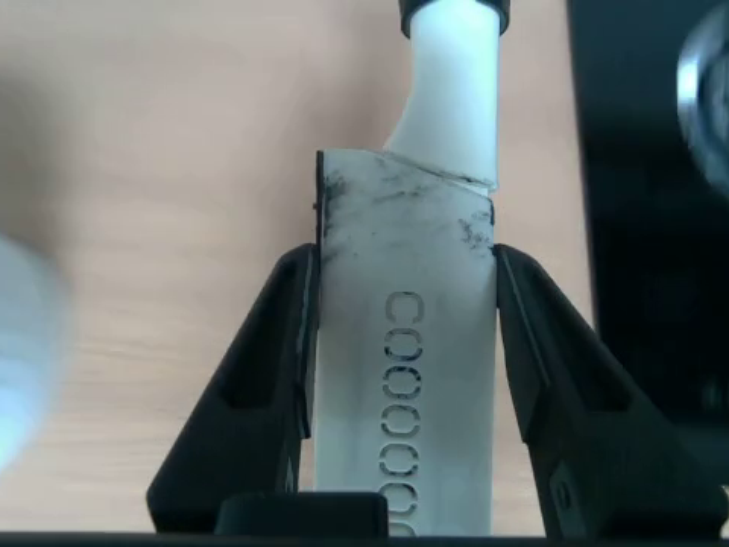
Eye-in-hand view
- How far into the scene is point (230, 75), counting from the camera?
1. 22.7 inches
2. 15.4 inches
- 2. 15.4 inches
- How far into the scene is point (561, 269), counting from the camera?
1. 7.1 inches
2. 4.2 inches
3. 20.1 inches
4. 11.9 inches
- 4. 11.9 inches
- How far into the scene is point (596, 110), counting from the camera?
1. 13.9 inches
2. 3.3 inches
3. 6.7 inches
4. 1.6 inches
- 1. 13.9 inches
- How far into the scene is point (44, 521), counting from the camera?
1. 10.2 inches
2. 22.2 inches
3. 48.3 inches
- 1. 10.2 inches
